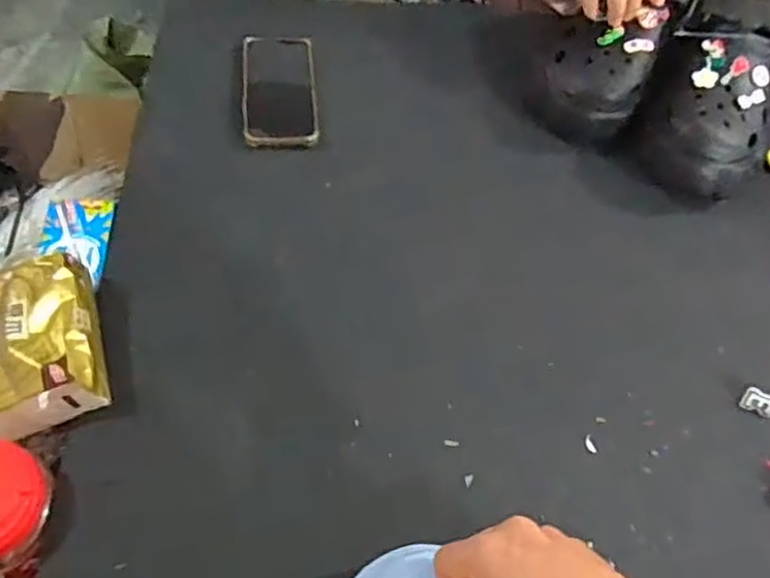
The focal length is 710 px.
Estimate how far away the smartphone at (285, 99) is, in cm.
78.4
